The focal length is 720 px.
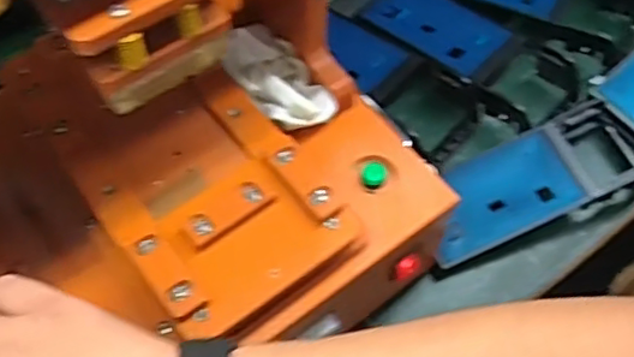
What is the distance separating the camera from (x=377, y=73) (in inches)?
25.45

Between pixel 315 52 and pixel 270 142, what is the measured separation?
0.076 metres

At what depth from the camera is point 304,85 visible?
507mm

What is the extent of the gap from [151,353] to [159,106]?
206 millimetres

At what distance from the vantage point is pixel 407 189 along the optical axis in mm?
484

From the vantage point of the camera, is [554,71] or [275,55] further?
[554,71]

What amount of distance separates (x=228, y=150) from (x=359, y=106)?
104 millimetres

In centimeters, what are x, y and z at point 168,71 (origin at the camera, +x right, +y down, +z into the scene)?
(-7.0, -5.0, 34.5)

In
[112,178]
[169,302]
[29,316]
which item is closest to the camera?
[29,316]

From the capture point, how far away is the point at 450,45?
66.2 cm

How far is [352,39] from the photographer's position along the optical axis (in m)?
0.677

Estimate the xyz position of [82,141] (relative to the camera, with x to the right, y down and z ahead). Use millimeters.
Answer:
(-145, -23, 453)

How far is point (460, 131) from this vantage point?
2.131ft

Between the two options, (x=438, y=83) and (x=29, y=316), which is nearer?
(x=29, y=316)

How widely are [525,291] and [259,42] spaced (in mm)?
284

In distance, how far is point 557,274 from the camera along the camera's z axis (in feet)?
1.905

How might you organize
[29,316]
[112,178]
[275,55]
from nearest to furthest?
1. [29,316]
2. [112,178]
3. [275,55]

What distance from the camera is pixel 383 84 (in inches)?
24.72

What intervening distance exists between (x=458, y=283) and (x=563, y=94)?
0.221 meters

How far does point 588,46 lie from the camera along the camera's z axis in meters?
0.674

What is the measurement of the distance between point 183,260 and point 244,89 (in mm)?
129

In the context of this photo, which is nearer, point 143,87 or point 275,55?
point 143,87

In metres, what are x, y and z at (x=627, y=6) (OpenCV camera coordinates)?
(0.308, -0.171, 0.710)
